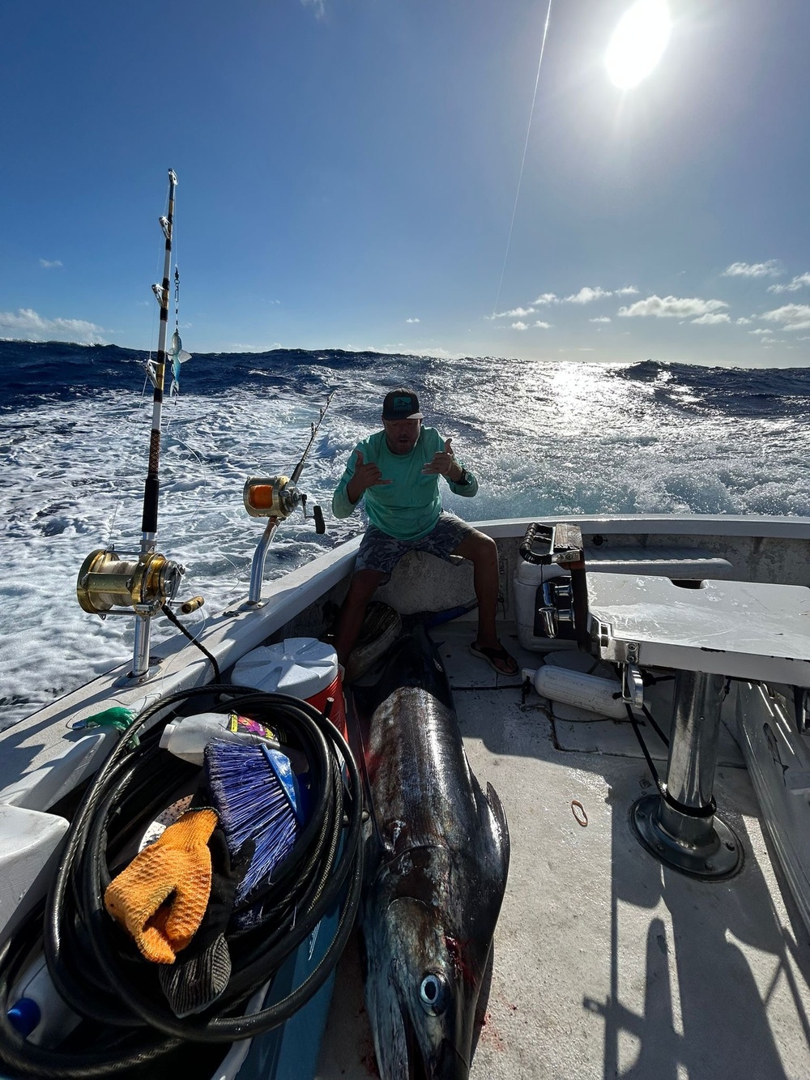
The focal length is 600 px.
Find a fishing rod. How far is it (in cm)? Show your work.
Pixel: (141, 566)
Edge pixels: (132, 674), (175, 177)
Apparent span = √((175 - 132)² + (674 - 177)²) = 499 px
Real span ≈ 133.5 cm
Depth = focal length × real span / apparent span = 600 × 133.5 / 499 = 160.5 cm
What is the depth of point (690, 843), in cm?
185.5
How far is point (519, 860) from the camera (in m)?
1.875
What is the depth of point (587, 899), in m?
1.744
